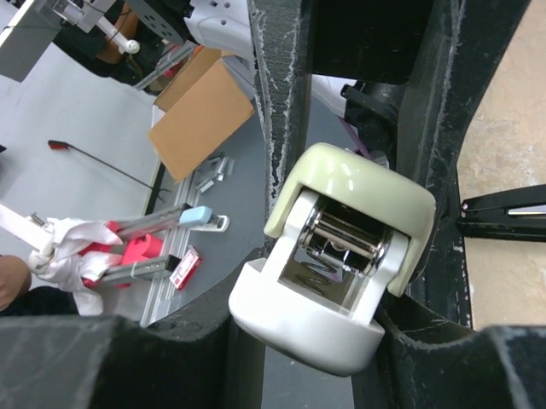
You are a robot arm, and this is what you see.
Q1. How far does the camera sit from pixel (380,54)?
A. 12.9 cm
B. 7.7 cm
C. 4.6 cm
D. 2.8 cm
A1. A.

Q2. What's the camera depth reading for pixel (289,343)?
A. 3.0 cm
B. 6.1 cm
A2. B.

Q3. Which has the larger distance to the camera, pixel (17,189) or pixel (67,81)?
A. pixel (17,189)
B. pixel (67,81)
A3. B.

Q4. Camera distance of pixel (420,329)?
A. 6.8 cm
B. 11.7 cm
A4. A.

Q5. Estimate how far pixel (289,343) lies from pixel (420,329) in the physical scene.
A. 1.0 cm
B. 1.6 cm
C. 2.6 cm
D. 4.3 cm
A5. C.

Q6. How far away from the viewer does pixel (30,108) sit?
A. 152.2 cm
B. 243.4 cm
A6. B.

Q7. So how far away from us is pixel (494,101) in this picture?
A. 70.8 cm
B. 24.8 cm
C. 41.9 cm
D. 119.6 cm
A7. C.

